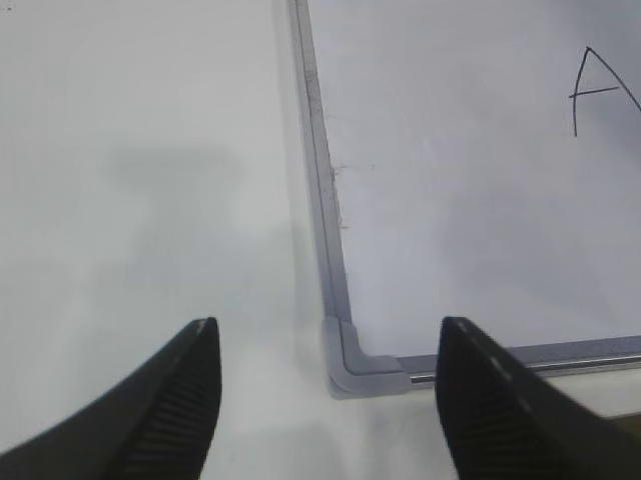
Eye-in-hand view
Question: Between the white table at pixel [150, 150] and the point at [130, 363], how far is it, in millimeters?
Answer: 160 millimeters

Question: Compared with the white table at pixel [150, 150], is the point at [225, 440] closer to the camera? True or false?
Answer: True

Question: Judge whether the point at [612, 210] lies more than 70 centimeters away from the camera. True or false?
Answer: False

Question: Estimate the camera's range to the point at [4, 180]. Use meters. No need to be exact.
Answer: 0.36 meters

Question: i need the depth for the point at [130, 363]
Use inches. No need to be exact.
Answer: 11 inches

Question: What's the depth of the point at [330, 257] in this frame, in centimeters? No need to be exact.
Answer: 32 centimeters

